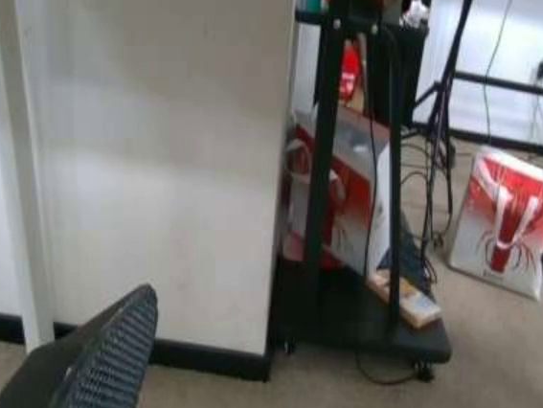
Prompt: I'm checking: the black rack located at (320,180) further than 72 centimeters from the camera? Write 1 for yes and 0 for no.
Response: 1

Prompt: What's the camera's distance to the surface at (472,396) in centimetres? Just the number.
Response: 101.2

Prompt: Which one is more distant from the lens: the surface at (376,240) or the surface at (38,36)?
Response: surface at (376,240)

